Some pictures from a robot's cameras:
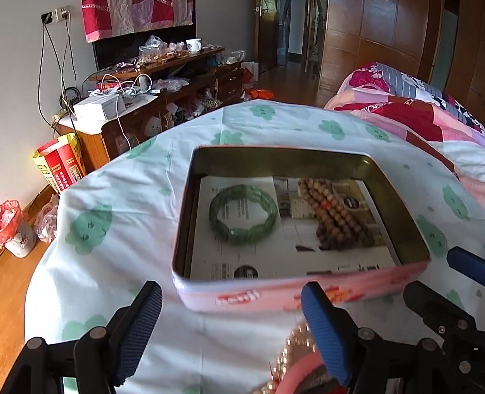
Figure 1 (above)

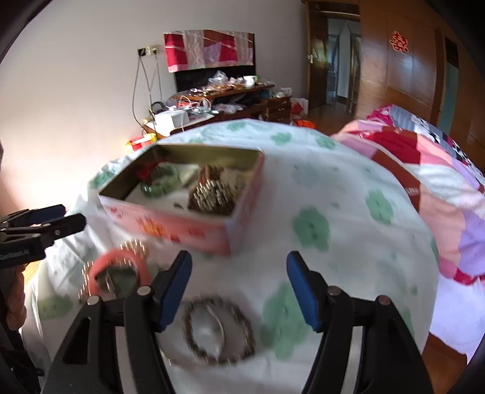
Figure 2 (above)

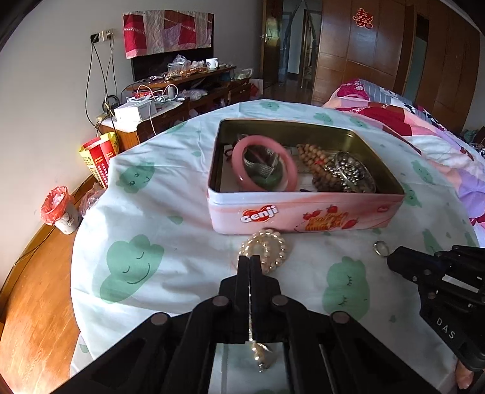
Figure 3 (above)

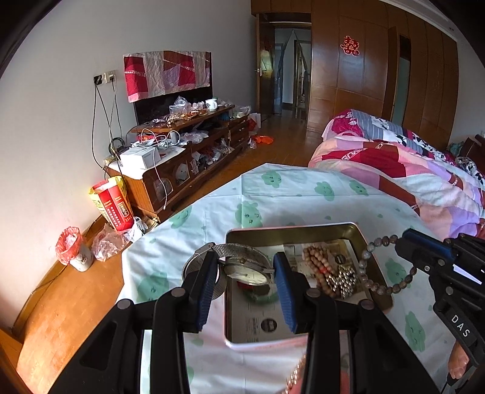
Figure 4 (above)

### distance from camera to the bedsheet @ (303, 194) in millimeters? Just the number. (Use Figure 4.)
369

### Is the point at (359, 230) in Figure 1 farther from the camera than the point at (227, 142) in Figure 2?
no

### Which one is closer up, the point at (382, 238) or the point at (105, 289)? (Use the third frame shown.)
point at (105, 289)

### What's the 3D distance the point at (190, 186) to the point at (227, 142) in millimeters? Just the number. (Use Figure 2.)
149

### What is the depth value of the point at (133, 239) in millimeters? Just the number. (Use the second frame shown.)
201

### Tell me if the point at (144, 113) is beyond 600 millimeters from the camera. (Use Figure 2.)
yes

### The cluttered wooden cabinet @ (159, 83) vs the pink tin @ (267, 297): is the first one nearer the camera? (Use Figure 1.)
no

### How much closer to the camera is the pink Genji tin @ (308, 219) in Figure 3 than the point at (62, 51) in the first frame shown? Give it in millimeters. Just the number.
631

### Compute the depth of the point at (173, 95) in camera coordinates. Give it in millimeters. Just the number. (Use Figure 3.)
1035

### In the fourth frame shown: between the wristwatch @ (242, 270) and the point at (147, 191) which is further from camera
point at (147, 191)

